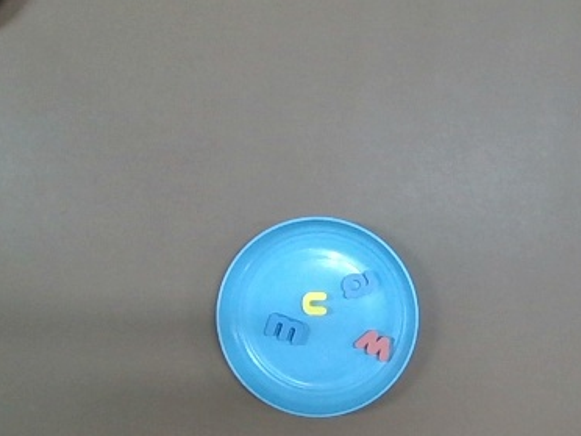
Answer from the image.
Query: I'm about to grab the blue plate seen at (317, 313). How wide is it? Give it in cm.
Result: About 19.7 cm, judging by the image.
